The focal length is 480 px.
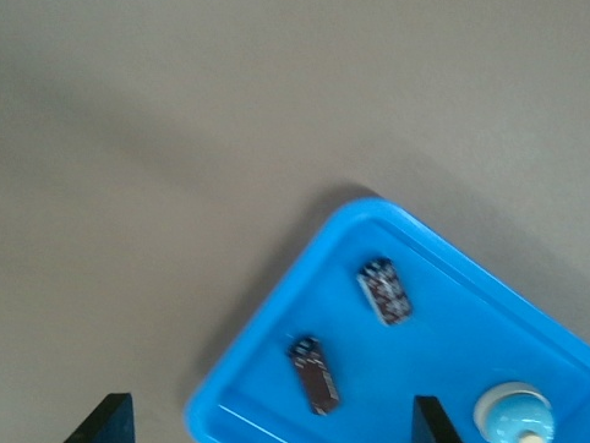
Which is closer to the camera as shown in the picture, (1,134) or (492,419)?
(1,134)

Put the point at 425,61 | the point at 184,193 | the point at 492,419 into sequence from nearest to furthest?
the point at 425,61 → the point at 184,193 → the point at 492,419

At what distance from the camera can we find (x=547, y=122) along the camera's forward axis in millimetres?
350

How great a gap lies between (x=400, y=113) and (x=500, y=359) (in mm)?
229

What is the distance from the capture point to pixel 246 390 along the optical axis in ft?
1.358

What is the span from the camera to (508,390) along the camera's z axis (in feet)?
1.313

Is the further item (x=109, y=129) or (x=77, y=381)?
(x=77, y=381)

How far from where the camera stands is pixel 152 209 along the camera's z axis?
0.369 m

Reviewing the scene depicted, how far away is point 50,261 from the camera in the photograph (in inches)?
14.99

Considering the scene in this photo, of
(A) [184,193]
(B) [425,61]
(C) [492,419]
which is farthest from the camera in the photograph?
(C) [492,419]

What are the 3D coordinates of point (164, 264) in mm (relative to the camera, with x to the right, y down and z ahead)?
(-105, 35, 382)

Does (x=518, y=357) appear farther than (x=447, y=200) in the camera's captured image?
Yes

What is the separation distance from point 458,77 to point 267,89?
13.7cm

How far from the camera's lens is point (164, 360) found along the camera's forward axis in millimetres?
407

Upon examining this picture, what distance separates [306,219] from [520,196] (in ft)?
0.550

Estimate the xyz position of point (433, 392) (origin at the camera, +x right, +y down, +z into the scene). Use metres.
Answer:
(0.124, 0.152, 0.413)

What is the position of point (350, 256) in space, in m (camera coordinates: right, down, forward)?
(0.044, 0.028, 0.375)

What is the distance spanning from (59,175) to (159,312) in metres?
0.133

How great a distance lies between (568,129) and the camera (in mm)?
351

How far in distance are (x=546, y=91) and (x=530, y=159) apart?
5.0 cm

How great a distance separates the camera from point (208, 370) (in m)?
0.410

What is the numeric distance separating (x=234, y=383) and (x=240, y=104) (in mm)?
236

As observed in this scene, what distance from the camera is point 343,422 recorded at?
1.388ft
